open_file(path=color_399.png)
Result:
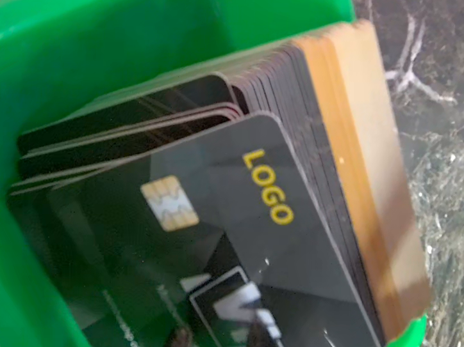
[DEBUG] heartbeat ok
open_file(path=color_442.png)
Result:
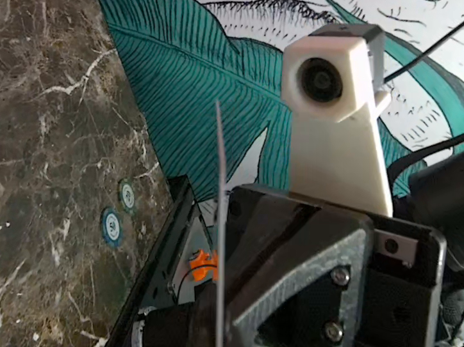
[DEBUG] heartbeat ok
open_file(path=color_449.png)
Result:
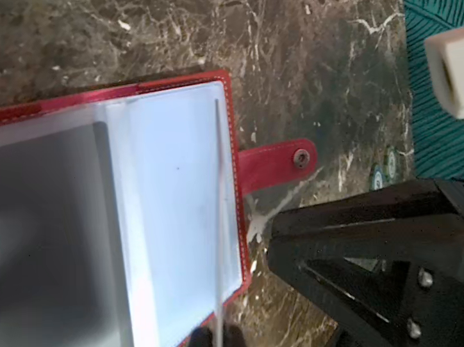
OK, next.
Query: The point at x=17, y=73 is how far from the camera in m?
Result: The distance from the camera to the point at x=17, y=73 is 0.126 m.
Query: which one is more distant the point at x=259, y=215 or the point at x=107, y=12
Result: Given the point at x=259, y=215 and the point at x=107, y=12, the farther one from the lens is the point at x=259, y=215.
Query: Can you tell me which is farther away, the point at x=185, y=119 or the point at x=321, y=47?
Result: For the point at x=185, y=119 versus the point at x=321, y=47, the deeper object is the point at x=321, y=47.
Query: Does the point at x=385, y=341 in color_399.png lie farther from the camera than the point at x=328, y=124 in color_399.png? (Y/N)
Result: Y
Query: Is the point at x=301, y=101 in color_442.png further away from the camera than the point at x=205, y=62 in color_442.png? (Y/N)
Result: N
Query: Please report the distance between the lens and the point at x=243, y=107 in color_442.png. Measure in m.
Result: The point at x=243, y=107 in color_442.png has a depth from the camera of 0.687 m.
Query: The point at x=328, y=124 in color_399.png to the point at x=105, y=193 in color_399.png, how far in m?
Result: The real-world distance between the point at x=328, y=124 in color_399.png and the point at x=105, y=193 in color_399.png is approximately 0.051 m.
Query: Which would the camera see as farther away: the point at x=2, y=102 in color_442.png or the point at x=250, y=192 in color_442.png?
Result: Between the point at x=2, y=102 in color_442.png and the point at x=250, y=192 in color_442.png, the more distant from the lens is the point at x=2, y=102 in color_442.png.
